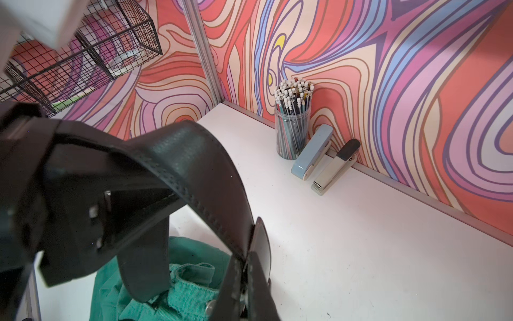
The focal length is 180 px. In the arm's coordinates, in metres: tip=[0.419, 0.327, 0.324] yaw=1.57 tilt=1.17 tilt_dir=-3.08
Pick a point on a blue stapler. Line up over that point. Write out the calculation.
Blue stapler: at (318, 146)
Spot straight below the gripper: (272, 305)
Gap right in the image ≈ 0.144 m
Gap up in the image ≈ 0.300 m
Image right, in the arm's axes = (cos(yaw), sin(yaw)) = (cos(1.57), sin(1.57)) = (0.001, 1.000)
Image up, in the arm's axes = (-sin(yaw), cos(yaw)) = (-1.000, 0.001)
Move = gap right * image right + gap up * image up = 0.144 * (0.001, 1.000) + 0.300 * (-1.000, 0.001) = (-0.300, 0.144) m
Goal = tip + move = (0.419, 0.327) + (-0.300, 0.144) = (0.119, 0.471) m
Length of the move = sqrt((-0.300)^2 + 0.144^2) = 0.333 m
Lined up before moving (within 0.02 m)? 0.333 >= 0.02, so no
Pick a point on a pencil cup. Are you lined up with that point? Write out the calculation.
Pencil cup: at (291, 125)
Spot straight below the gripper: (272, 305)
Gap right in the image ≈ 0.077 m
Gap up in the image ≈ 0.315 m
Image right, in the arm's axes = (cos(yaw), sin(yaw)) = (cos(1.57), sin(1.57)) = (0.001, 1.000)
Image up, in the arm's axes = (-sin(yaw), cos(yaw)) = (-1.000, 0.001)
Move = gap right * image right + gap up * image up = 0.077 * (0.001, 1.000) + 0.315 * (-1.000, 0.001) = (-0.315, 0.077) m
Goal = tip + move = (0.419, 0.327) + (-0.315, 0.077) = (0.104, 0.404) m
Length of the move = sqrt((-0.315)^2 + 0.077^2) = 0.324 m
Lined up (within 0.02 m)? 0.324 >= 0.02, so no
